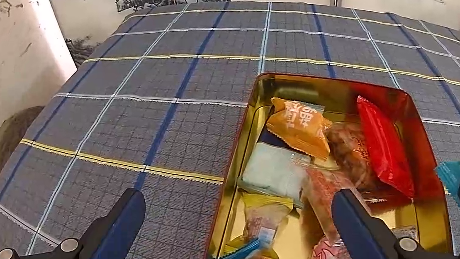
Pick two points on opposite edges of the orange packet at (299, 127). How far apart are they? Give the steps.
Real size ≈ 4.0 cm
Endpoints: (292, 147), (308, 106)
Size in pixels = √((308 - 292)² + (147 - 106)²) = 44 px
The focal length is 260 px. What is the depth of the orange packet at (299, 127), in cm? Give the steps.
Depth = focal length × real size / size in pixels = 260 × 4.0 / 44 = 23.6 cm
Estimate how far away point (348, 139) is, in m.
0.231
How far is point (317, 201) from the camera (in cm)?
17.5
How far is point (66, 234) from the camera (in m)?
0.193
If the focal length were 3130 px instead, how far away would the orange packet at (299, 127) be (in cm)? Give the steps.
Depth = focal length × real size / size in pixels = 3130 × 4.0 / 44 = 284.5 cm
